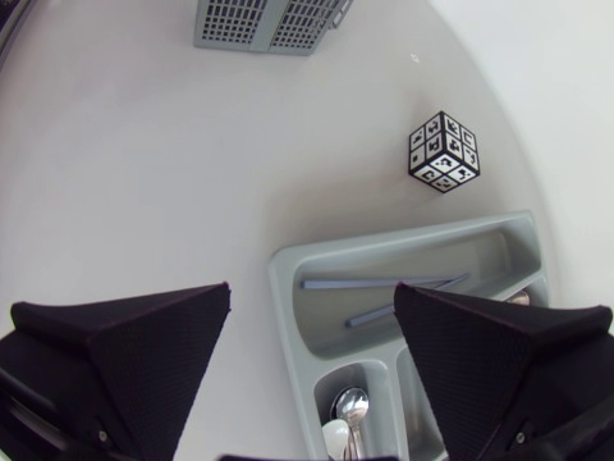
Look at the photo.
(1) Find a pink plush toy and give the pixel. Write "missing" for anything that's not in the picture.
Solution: missing
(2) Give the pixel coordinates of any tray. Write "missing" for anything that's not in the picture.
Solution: (285, 275)
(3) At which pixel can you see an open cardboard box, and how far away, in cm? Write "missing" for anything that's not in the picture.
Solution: missing
